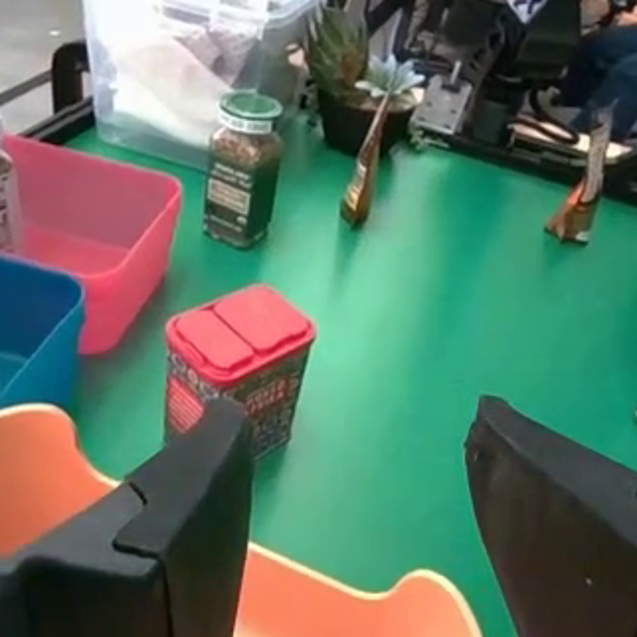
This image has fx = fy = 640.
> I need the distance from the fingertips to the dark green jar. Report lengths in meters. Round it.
0.39
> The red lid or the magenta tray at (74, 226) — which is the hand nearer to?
red lid
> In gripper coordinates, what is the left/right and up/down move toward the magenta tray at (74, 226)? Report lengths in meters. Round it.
left: 0.19; down: 0.04
